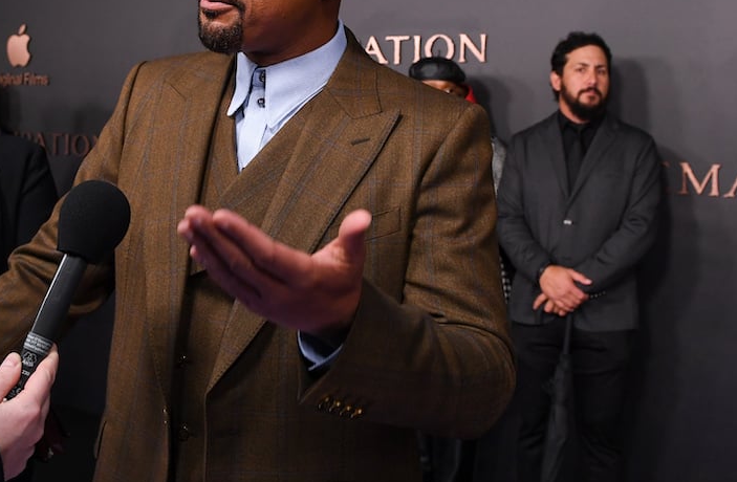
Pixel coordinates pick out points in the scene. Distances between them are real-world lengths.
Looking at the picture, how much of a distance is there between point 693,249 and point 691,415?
68cm

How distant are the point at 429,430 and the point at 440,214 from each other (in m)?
0.33

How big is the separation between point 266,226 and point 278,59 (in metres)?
0.32

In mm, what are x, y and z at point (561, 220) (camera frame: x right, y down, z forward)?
(779, -85, 4035)

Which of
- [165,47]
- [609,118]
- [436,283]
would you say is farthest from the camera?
[165,47]

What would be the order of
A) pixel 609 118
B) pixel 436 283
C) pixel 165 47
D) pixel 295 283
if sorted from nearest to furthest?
pixel 295 283 < pixel 436 283 < pixel 609 118 < pixel 165 47

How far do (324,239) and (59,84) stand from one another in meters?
5.10

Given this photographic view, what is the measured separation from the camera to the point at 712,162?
13.5 feet

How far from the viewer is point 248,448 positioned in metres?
1.39

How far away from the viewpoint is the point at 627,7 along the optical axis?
4262 mm

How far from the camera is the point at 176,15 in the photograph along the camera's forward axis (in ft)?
18.1

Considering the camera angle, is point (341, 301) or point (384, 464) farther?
point (384, 464)

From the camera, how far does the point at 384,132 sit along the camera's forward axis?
142cm

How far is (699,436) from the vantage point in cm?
416

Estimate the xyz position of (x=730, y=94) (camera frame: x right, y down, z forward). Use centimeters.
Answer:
(147, -60, 407)

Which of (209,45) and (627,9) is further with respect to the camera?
(627,9)

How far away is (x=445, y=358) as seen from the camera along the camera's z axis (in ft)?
3.96

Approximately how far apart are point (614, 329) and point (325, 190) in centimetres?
277

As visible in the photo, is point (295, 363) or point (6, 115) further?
point (6, 115)

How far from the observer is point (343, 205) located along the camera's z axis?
1385mm

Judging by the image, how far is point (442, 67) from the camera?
14.0 ft

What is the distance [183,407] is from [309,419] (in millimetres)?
192

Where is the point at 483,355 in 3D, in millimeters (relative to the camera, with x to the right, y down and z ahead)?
(147, 146, 1279)
